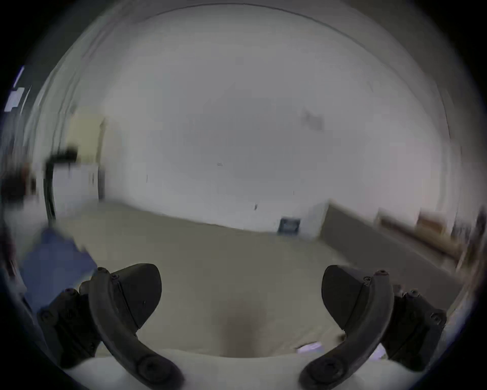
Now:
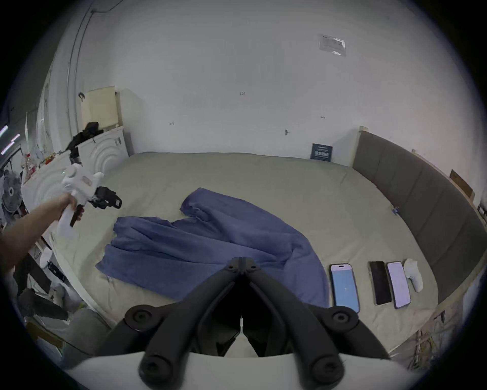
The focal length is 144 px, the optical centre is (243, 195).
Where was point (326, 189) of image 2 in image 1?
[292, 270]
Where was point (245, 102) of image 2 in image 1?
[219, 173]
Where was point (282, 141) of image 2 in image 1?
[251, 215]
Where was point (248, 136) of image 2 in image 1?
[219, 207]
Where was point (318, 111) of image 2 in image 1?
[288, 186]
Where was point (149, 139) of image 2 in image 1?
[122, 188]
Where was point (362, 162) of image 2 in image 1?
[329, 234]
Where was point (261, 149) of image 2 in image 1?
[230, 222]
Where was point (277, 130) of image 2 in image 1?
[247, 204]
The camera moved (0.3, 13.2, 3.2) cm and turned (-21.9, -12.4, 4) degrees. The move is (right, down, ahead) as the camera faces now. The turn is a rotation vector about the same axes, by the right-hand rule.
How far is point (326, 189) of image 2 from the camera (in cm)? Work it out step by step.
Match in image 1: (292, 270)
Lens distortion: too large to triangulate
Depth ~ 62.9 cm
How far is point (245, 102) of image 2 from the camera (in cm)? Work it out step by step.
Match in image 1: (219, 173)
Lens distortion: too large to triangulate
Depth ~ 92.6 cm
